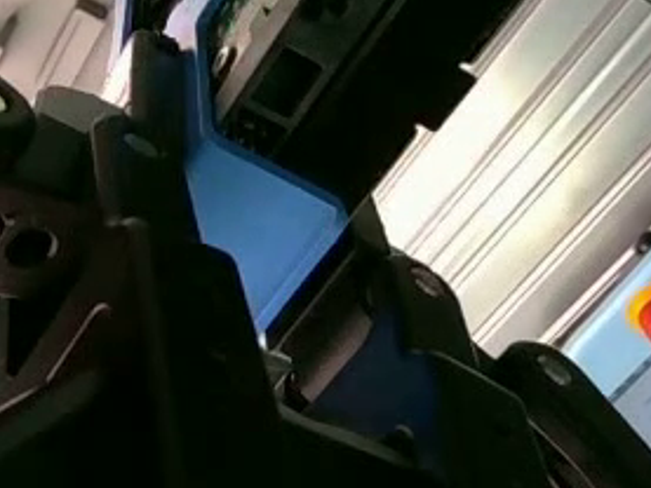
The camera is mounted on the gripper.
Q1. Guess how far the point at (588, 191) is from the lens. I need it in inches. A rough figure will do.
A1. 23 inches.

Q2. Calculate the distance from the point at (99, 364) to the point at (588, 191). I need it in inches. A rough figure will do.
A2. 21 inches.

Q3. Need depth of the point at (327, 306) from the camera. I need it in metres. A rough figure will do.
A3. 0.14 metres.

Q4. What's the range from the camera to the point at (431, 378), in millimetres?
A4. 109 millimetres.

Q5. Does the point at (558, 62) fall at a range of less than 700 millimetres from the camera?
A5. Yes.

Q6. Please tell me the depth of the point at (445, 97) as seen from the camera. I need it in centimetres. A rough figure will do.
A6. 14 centimetres.

